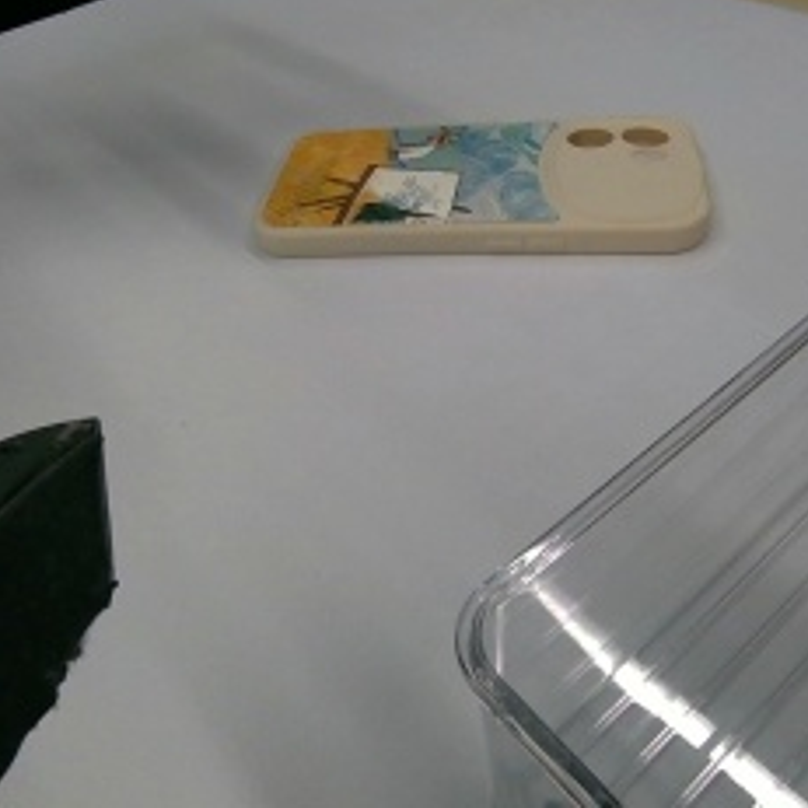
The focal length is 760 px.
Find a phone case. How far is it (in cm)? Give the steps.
Position in the image: (578, 187)
Endpoints: (270, 190), (704, 182)
Span in pixels = sqrt((704 - 270)^2 + (190 - 182)^2) = 434 px
Actual span: about 16.4 cm
Distance = focal length * actual span / span in pixels = 760 * 16.4 / 434 = 28.7 cm
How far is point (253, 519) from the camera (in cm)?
21.0
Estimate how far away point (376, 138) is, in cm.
32.0
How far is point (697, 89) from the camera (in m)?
0.33
